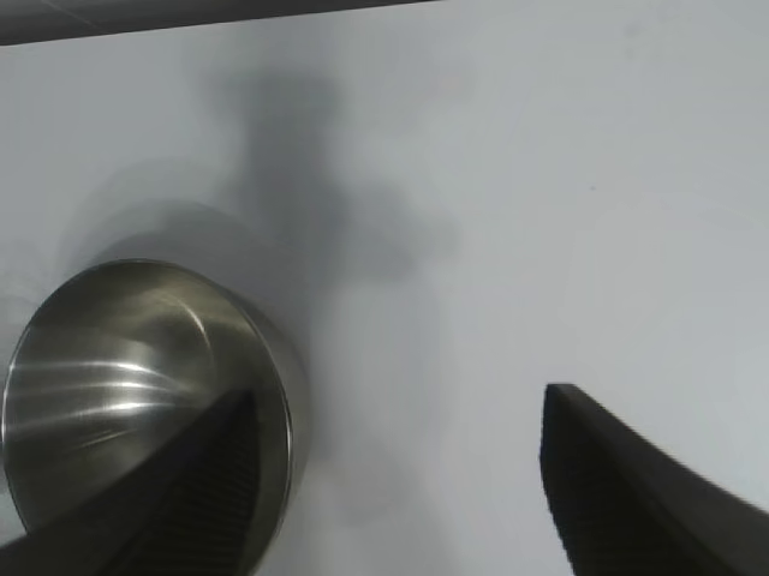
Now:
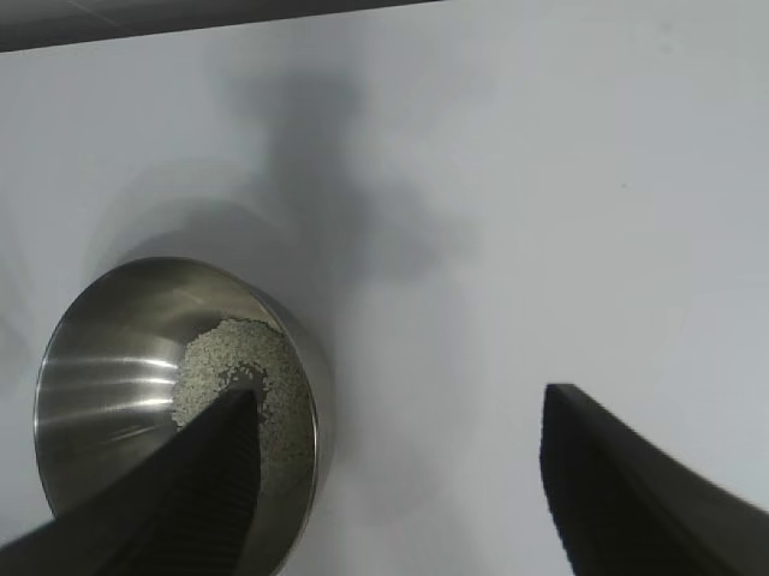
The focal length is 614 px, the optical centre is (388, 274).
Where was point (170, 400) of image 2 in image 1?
[142, 404]
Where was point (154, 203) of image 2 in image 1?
[126, 204]
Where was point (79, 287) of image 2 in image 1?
[49, 289]
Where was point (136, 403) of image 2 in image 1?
[107, 408]
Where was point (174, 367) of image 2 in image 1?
[146, 371]
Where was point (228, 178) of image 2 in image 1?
[203, 178]
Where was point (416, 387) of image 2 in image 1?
[392, 389]
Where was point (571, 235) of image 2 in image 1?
[546, 237]
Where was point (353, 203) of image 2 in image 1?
[330, 204]
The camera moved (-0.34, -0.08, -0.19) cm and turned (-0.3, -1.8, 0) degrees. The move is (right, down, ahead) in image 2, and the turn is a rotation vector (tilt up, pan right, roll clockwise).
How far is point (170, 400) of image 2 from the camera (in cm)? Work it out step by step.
Same point in image 1: (142, 404)
Lens distortion: small
Corrected for the turn = (142, 404) rotated by (0.3, 1.8, 0) degrees = (164, 399)
Parallax in x = 164 - 170 = -6 px, too small to triangulate
Estimated depth ~ 47.2 cm
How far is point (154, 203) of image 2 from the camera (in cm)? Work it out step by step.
Same point in image 1: (126, 204)
Lens distortion: small
Corrected for the turn = (126, 204) rotated by (0.3, 1.8, 0) degrees = (148, 202)
Parallax in x = 148 - 154 = -6 px, too small to triangulate
Estimated depth ~ 50.4 cm
